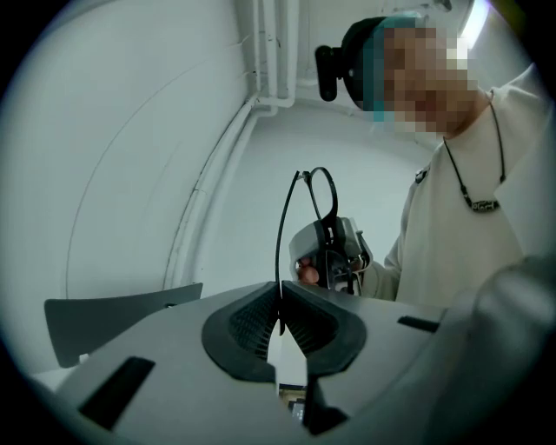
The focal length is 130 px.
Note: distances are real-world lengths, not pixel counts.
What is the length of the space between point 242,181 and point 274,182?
275 millimetres

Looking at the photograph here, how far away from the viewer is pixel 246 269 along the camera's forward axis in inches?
35.32

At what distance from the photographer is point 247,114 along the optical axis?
42.91 inches

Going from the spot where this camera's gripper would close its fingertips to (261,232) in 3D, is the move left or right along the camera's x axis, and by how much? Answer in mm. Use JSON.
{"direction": "left", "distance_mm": 131}

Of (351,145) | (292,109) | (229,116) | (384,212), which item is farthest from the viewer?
(292,109)

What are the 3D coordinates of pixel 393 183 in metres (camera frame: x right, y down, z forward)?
(1.261, -0.396, 1.138)

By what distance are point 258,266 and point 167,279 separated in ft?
1.932

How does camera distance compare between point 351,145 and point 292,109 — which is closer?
point 351,145

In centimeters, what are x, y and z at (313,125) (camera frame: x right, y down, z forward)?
(42.5, -114.6, 136.0)

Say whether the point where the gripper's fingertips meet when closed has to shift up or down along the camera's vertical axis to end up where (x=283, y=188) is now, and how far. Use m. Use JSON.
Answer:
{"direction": "up", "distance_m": 0.326}

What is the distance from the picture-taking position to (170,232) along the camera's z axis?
60.3 cm

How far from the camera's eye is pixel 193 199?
71.7cm

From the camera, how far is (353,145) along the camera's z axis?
1.281 metres

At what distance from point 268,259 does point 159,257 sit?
68.2 centimetres

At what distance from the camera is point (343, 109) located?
142.0cm

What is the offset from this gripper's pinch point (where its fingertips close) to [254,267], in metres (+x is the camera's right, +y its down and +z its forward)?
(-0.182, 0.291, 0.797)

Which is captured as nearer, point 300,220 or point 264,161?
point 300,220

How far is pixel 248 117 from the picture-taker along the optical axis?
1290 millimetres

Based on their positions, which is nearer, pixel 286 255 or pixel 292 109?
pixel 286 255

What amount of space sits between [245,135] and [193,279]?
137.8cm

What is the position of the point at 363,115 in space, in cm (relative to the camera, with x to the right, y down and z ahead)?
(125.8, -154.6, 141.5)

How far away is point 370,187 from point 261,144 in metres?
1.191

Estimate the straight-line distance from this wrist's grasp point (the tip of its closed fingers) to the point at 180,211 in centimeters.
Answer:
80.4

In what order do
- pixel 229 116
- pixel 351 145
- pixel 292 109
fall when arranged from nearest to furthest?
pixel 229 116 → pixel 351 145 → pixel 292 109

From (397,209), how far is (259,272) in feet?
4.716

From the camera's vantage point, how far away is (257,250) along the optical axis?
0.942 meters

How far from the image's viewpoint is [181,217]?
67.4 cm
